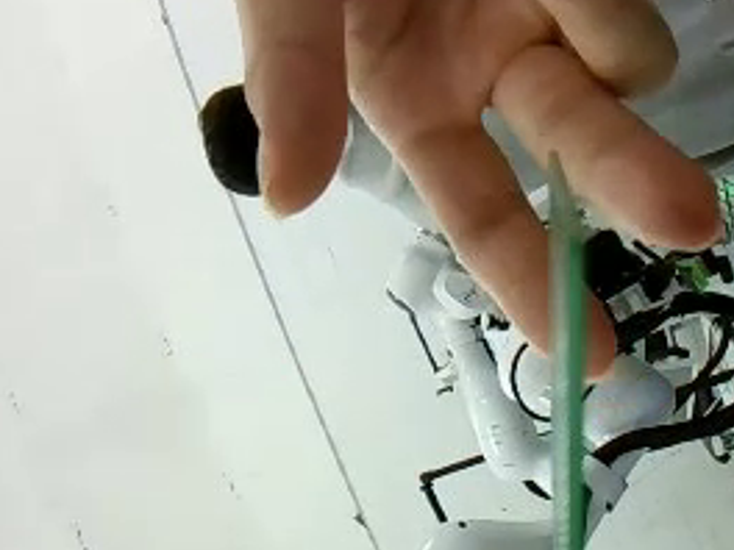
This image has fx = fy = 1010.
Measured from the camera, the surface at (x=221, y=515) is 17.7 feet away.
In this photo, of the surface at (x=73, y=31) and the surface at (x=479, y=526), the more distant one is the surface at (x=73, y=31).
The depth at the surface at (x=56, y=331) is 16.8 feet.
